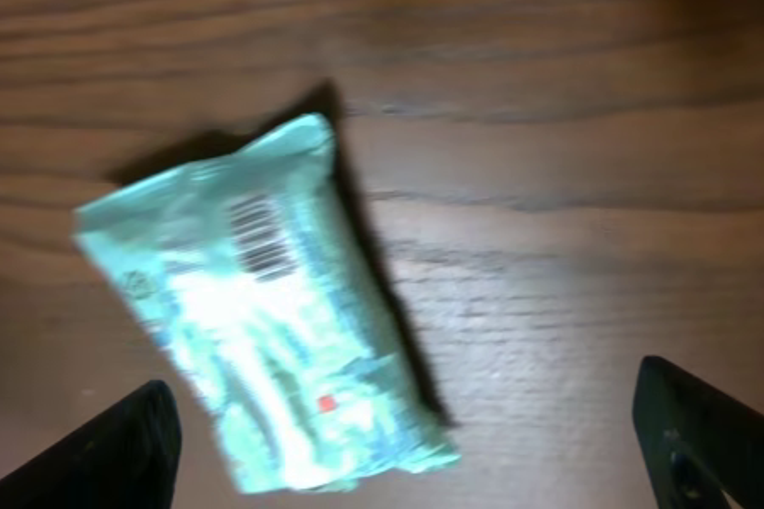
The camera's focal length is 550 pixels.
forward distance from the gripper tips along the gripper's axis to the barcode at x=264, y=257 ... 2.3 in
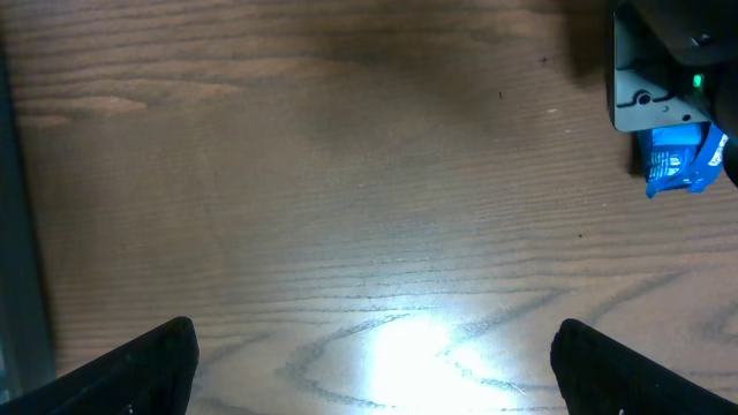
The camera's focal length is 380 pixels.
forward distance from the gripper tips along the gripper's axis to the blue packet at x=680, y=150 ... 6.2 in
